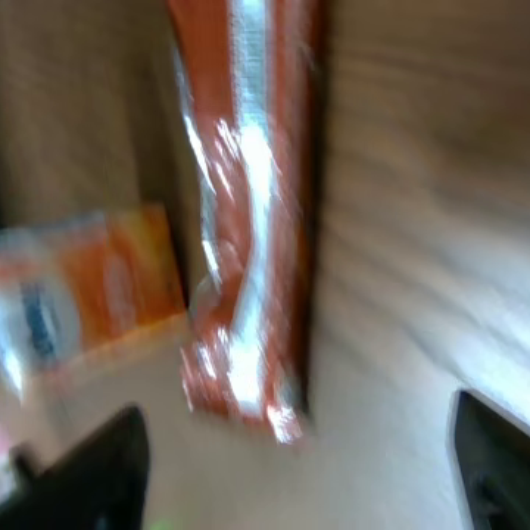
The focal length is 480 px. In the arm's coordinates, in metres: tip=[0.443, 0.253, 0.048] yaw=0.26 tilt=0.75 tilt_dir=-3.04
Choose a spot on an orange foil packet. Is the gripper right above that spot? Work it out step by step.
Orange foil packet: pixel (74, 278)
Where the gripper would land: (424, 341)
Error right in the picture: about -0.118 m
Error up in the picture: about 0.001 m
Picture right, in the arm's axes = (cos(yaw), sin(yaw)) = (cos(0.26), sin(0.26)) = (0.966, 0.257)
Picture up, in the arm's axes = (-sin(yaw), cos(yaw)) = (-0.257, 0.966)
Move = error right * picture right + error up * picture up = -0.118 * (0.966, 0.257) + 0.001 * (-0.257, 0.966) = (-0.114, -0.029) m
Goal = tip + move = (0.443, 0.253) + (-0.114, -0.029) = (0.329, 0.224) m
Length of the move = sqrt((-0.114)^2 + (-0.029)^2) = 0.118 m
Lined up (within 0.02 m)? 0.118 >= 0.02, so no
